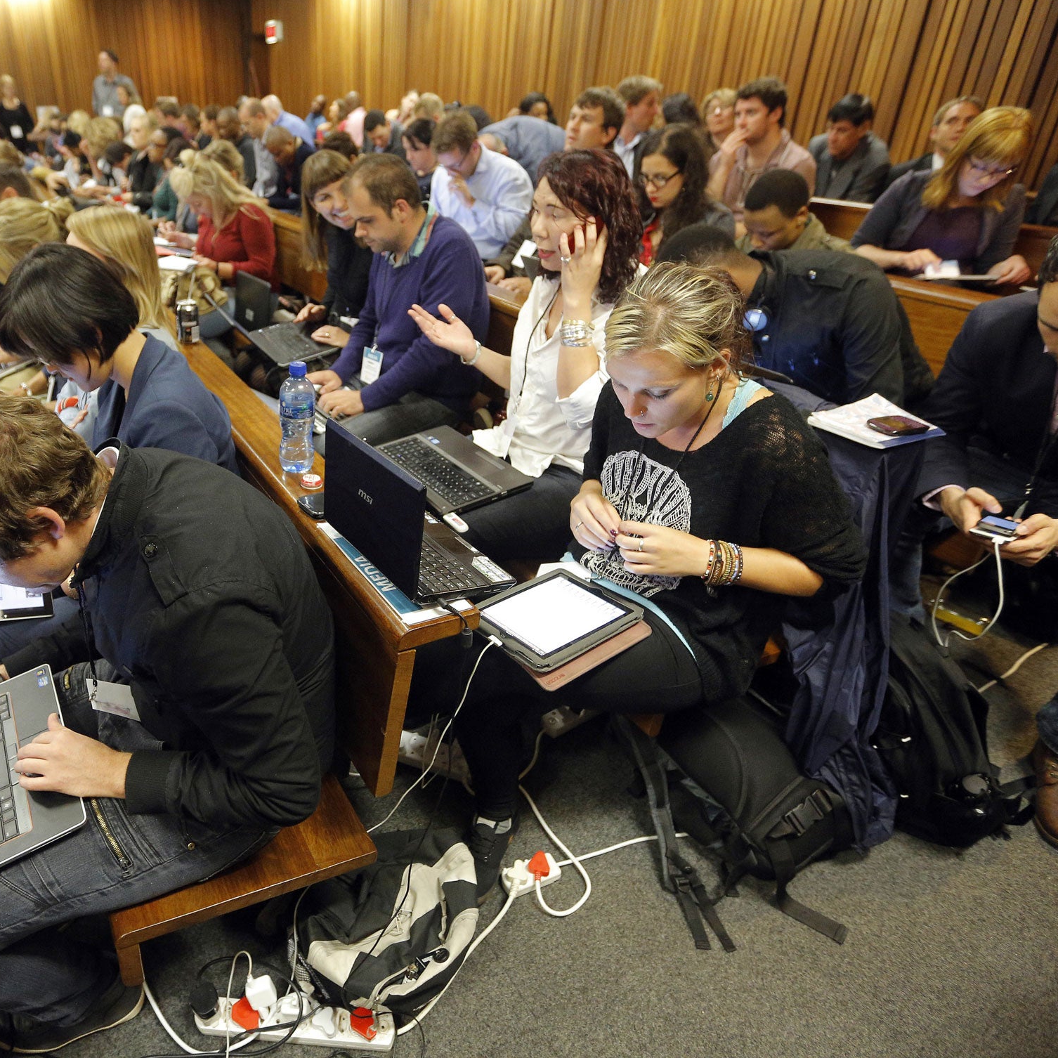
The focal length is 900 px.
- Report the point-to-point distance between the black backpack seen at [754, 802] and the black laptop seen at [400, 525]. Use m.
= 0.75
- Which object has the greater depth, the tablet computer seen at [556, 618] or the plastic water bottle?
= plastic water bottle
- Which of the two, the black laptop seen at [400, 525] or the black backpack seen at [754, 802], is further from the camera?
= black backpack
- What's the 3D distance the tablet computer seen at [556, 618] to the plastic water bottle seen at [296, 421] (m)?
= 0.54
